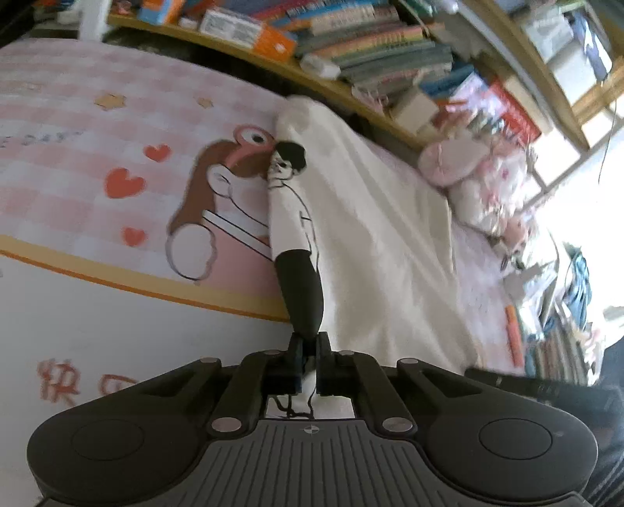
Range to pixel (514, 276)? Answer in mm. Use a full sentence. -> Seen from the camera, pixel (514, 276) lies at a depth of 449mm.
please estimate depth for pixel (105, 245)
Answer in mm. Use a full sentence. -> The camera sees pixel (105, 245) at a depth of 153mm.
Let me check the distance from pixel (551, 335) to pixel (512, 136). Answer in mm. Use a full sentence. -> The actual distance between pixel (551, 335) and pixel (512, 136) is close to 413mm.
